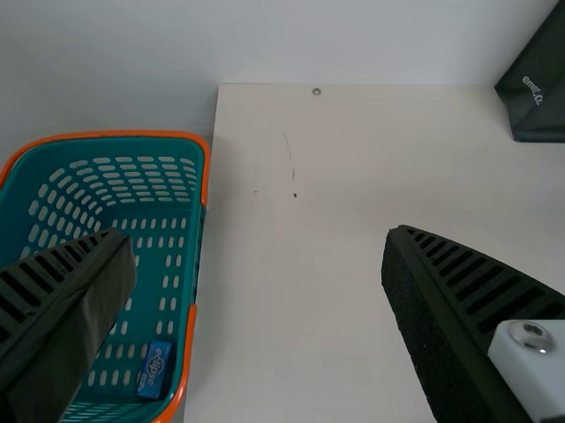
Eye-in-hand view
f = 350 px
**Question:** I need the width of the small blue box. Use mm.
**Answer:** About 37mm

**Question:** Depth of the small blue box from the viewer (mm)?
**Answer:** About 499mm

